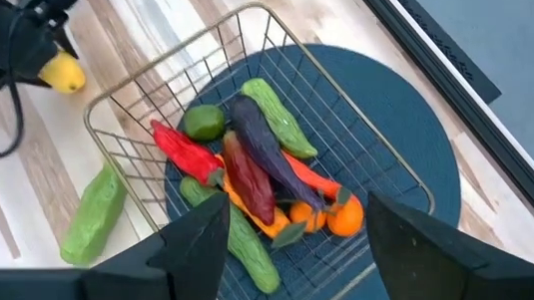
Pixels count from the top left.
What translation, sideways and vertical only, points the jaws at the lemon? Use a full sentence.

Pointing the fingers straight at the lemon calls for a shift of 10.4 inches left and 0.4 inches up.

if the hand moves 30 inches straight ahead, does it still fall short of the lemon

No.

